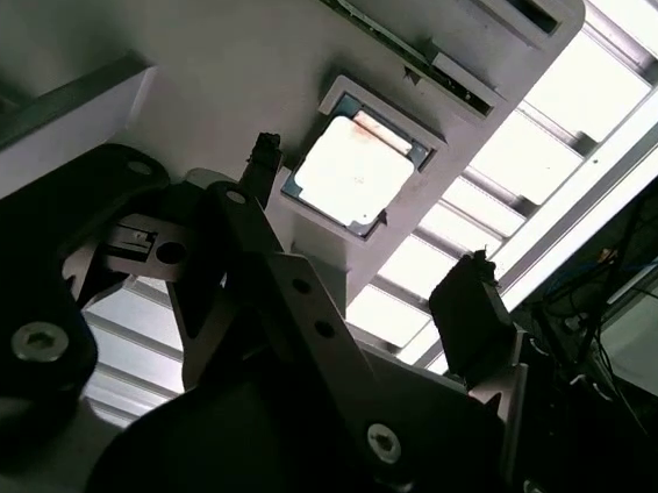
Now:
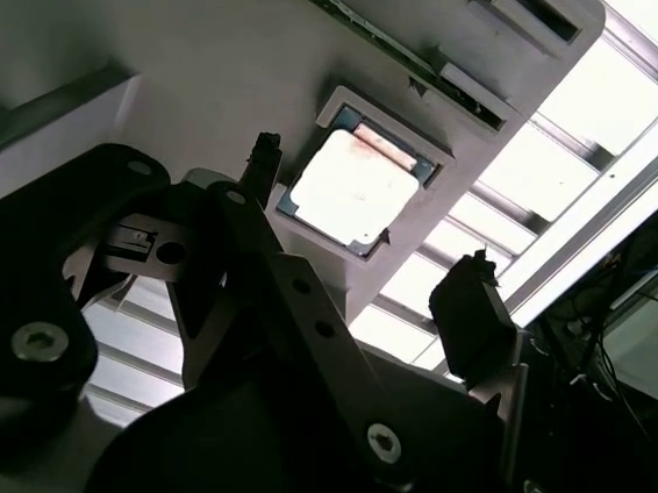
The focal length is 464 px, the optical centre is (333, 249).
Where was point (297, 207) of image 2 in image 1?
[300, 190]
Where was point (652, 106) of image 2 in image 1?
[632, 95]
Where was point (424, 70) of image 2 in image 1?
[418, 60]
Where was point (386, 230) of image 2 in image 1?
[384, 212]
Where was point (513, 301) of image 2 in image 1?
[503, 283]
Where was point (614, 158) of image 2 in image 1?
[597, 145]
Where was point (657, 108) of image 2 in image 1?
[636, 98]
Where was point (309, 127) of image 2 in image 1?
[312, 114]
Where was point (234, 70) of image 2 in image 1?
[242, 61]
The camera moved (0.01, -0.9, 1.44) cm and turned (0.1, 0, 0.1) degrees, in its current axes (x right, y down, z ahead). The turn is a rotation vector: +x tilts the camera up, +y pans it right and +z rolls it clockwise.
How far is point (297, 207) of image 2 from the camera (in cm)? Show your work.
In image 1: (300, 190)
Lens distortion: small
Corrected for the turn = (300, 190) rotated by (-0.1, 0, -0.1) degrees = (300, 191)
Shift in y = 191 - 207 = -16 px
Pixels from centre = 191 - 249 = -58 px
Depth = (focal length × move down - pixels from centre × move ahead) / shift = (464 × (-0.9) - (-58) × 1.44) / (-16) = (-417.6 - (-83.52)) / (-16) = -334.08 / (-16) = 20.9 cm
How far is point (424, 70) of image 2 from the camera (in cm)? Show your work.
In image 1: (418, 60)
Lens distortion: small
Corrected for the turn = (418, 60) rotated by (-0.1, 0, -0.1) degrees = (418, 61)
Shift in y = 61 - 70 = -9 px, too small to triangulate
Depth by eye ≈ 16.2 cm
